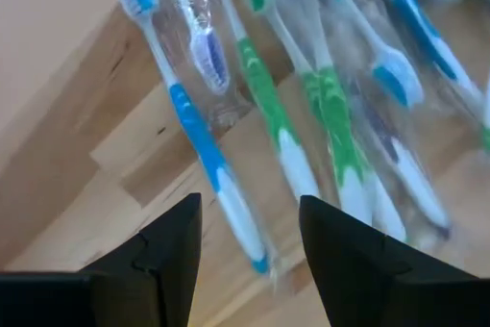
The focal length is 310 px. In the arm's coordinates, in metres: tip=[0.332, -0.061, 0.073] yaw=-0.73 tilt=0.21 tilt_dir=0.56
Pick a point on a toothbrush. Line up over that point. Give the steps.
Toothbrush: pixel (285, 139)
Going straight down, the gripper lands at: (231, 172)
Offset right in the image ~ 0.031 m
Offset up in the image ~ 0.020 m
Image right, in the arm's axes = (cos(yaw), sin(yaw)) = (cos(-0.73), sin(-0.73)) = (0.745, -0.667)
Image up, in the arm's axes = (-sin(yaw), cos(yaw)) = (0.667, 0.745)
Move = offset right * image right + offset up * image up = 0.031 * (0.745, -0.667) + 0.020 * (0.667, 0.745) = (0.036, -0.006) m
New position = tip + move = (0.332, -0.061) + (0.036, -0.006) = (0.368, -0.067) m
Length of the move = sqrt(0.036**2 + (-0.006)**2) = 0.036 m
Lined up before the move (within 0.02 m)? 0.036 >= 0.02, so no
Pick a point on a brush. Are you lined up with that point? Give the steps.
Brush: pixel (206, 49)
Going straight down, the gripper lands at: (231, 172)
Offset right in the image ~ -0.014 m
Offset up in the image ~ 0.067 m
Image right, in the arm's axes = (cos(yaw), sin(yaw)) = (cos(-0.73), sin(-0.73)) = (0.745, -0.667)
Image up, in the arm's axes = (-sin(yaw), cos(yaw)) = (0.667, 0.745)
Move = offset right * image right + offset up * image up = -0.014 * (0.745, -0.667) + 0.067 * (0.667, 0.745) = (0.034, 0.059) m
New position = tip + move = (0.332, -0.061) + (0.034, 0.059) = (0.366, -0.002) m
Length of the move = sqrt(0.034**2 + 0.059**2) = 0.068 m
Lined up (within 0.02 m)? 0.068 >= 0.02, so no
